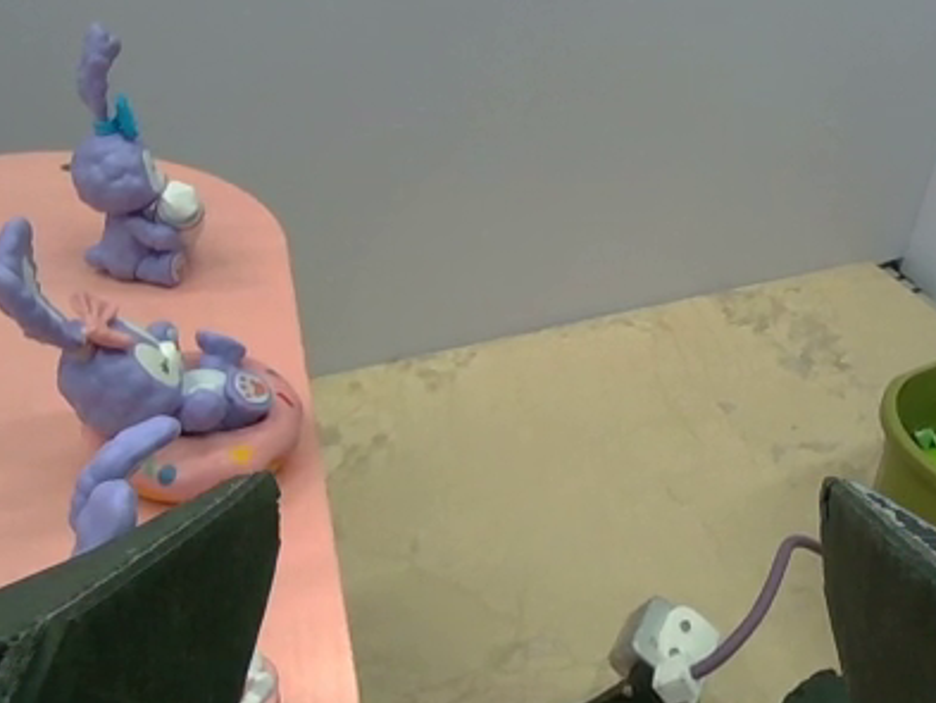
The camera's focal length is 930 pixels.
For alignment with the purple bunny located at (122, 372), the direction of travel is left.
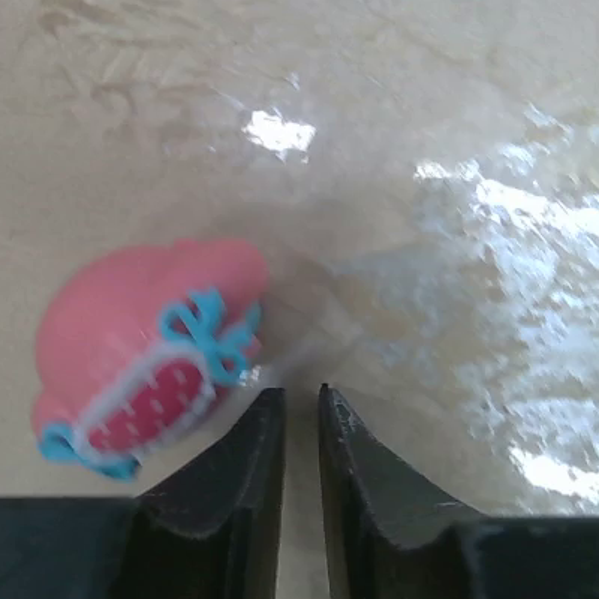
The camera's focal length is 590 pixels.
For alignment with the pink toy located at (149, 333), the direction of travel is left.
